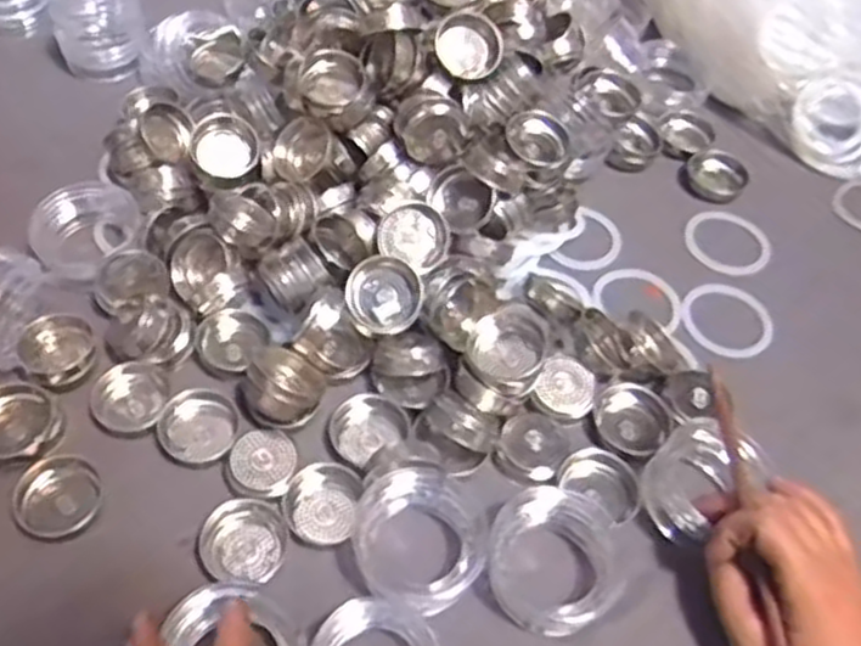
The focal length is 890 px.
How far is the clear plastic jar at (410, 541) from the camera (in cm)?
46.6
